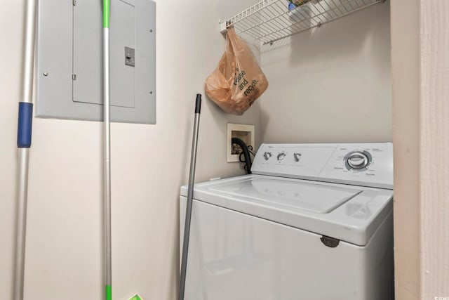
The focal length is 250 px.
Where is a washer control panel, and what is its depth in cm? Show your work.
Pixel: (328, 162)
Opposite edges: (255, 159), (391, 165)
Apparent size = √((391 - 255)² + (165 - 159)²) = 136 px
Real size ≈ 63.0 cm
Depth = focal length × real size / apparent size = 250 × 63.0 / 136 = 115.8 cm
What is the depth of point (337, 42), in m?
1.34
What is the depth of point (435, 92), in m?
0.42
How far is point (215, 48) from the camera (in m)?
1.34
